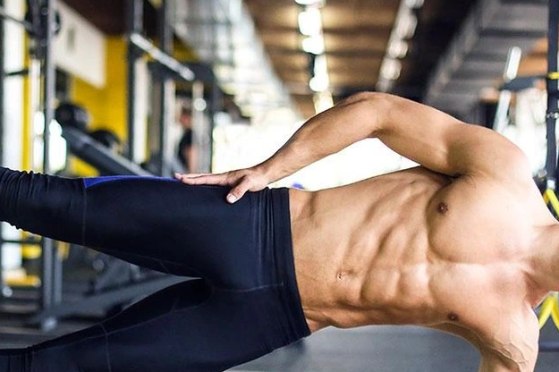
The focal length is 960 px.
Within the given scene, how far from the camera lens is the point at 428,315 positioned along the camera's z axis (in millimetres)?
2154

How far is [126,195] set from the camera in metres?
2.09

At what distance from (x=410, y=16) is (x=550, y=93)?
853 centimetres

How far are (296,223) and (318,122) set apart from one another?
248 mm

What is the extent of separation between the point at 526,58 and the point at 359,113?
1276cm

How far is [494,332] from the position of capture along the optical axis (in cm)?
215

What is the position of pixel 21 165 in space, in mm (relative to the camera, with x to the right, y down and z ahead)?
(-2583, -203, 9453)

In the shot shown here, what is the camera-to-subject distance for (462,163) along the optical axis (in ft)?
7.04

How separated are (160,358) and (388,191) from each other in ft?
2.08

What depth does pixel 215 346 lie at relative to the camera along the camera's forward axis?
6.98 ft

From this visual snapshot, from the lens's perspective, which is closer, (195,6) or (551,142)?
(551,142)

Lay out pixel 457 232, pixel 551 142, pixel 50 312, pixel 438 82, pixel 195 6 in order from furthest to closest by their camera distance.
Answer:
pixel 438 82 > pixel 195 6 > pixel 50 312 > pixel 551 142 > pixel 457 232

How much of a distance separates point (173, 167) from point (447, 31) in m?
7.60

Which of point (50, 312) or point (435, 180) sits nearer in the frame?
point (435, 180)

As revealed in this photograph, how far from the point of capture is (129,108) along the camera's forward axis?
598 cm

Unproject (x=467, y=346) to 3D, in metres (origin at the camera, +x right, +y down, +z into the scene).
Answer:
(0.96, 0.83, 4.98)

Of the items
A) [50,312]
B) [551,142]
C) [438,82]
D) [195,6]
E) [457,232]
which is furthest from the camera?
[438,82]

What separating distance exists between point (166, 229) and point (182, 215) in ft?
0.15

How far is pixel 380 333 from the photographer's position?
547cm

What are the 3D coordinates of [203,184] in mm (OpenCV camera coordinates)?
(-172, -3, 2160)

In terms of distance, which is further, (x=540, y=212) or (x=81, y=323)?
(x=81, y=323)

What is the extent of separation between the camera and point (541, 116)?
1257 cm

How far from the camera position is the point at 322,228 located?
2.13 m
